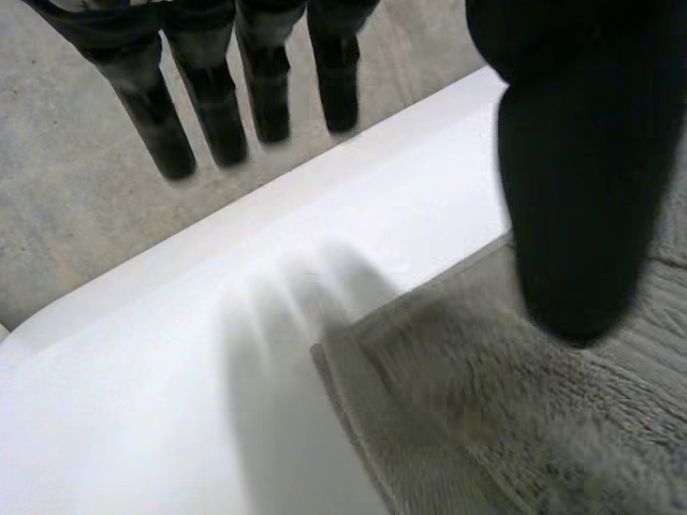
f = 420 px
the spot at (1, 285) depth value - 47.5 cm
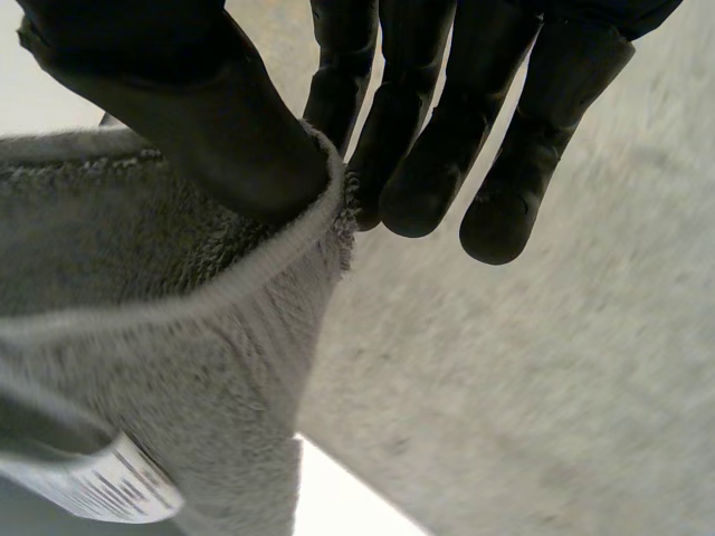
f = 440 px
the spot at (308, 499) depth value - 51.2 cm
